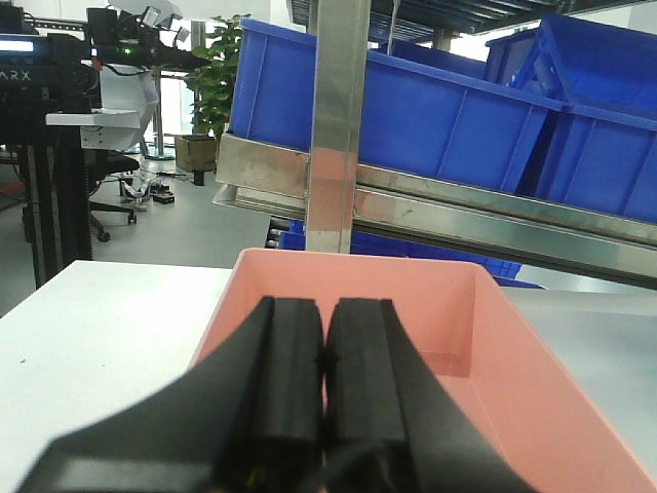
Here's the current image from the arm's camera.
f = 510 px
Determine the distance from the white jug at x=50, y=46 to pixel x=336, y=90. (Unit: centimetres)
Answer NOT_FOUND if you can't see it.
NOT_FOUND
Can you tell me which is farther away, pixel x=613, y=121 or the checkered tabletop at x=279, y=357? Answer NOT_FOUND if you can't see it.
NOT_FOUND
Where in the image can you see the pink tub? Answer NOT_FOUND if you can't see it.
x=492, y=348
